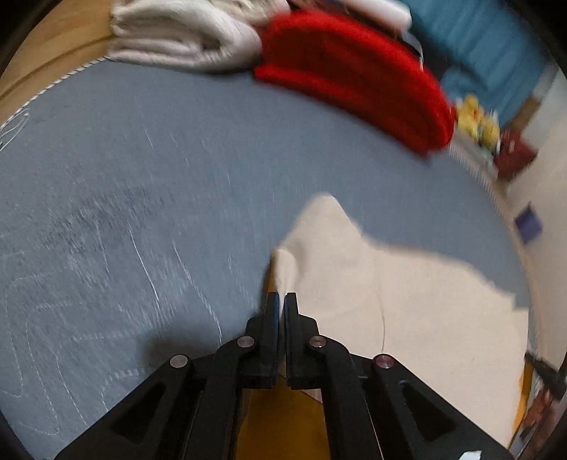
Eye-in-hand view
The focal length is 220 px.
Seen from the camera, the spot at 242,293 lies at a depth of 0.162 m.
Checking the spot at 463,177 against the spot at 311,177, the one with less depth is the spot at 311,177.
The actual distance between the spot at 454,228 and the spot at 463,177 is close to 0.609 m.
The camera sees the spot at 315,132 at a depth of 0.350 m.
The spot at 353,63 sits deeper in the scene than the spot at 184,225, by 0.175 m.
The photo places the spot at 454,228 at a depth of 0.362 m.
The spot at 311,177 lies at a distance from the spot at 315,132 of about 0.140 m.
